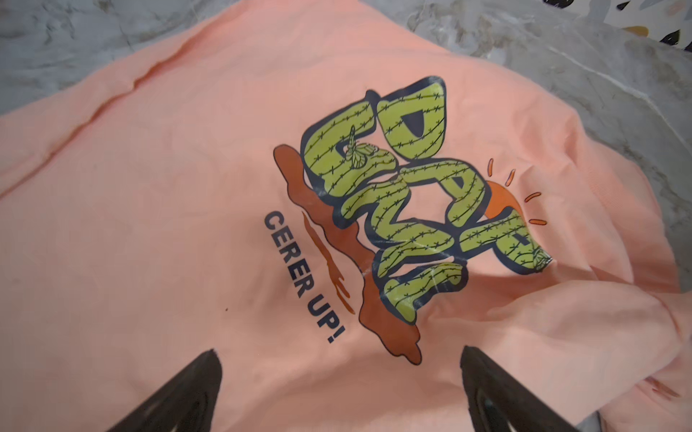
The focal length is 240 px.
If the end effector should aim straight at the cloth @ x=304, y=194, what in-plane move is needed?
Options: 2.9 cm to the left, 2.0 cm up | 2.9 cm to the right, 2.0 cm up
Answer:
2.9 cm to the left, 2.0 cm up
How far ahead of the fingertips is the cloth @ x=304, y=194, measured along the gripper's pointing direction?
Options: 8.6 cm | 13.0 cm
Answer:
13.0 cm
